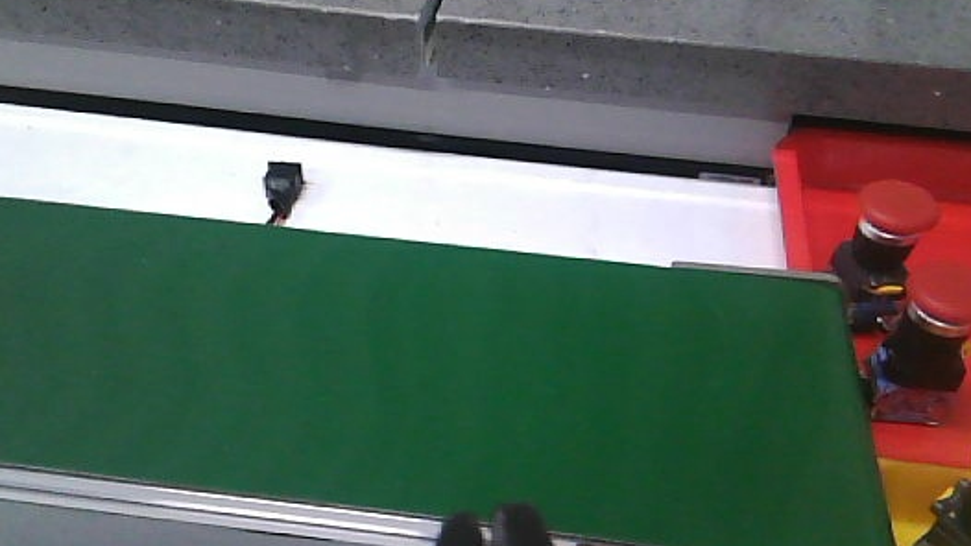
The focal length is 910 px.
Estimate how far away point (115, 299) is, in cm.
39.4
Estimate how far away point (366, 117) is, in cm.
59.1
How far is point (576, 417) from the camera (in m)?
0.35
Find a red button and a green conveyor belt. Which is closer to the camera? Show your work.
Red button: at (896, 207), depth ≈ 43.2 cm
Green conveyor belt: at (661, 406), depth ≈ 35.5 cm
Compare the depths: 35.5 < 43.2
Closer: green conveyor belt
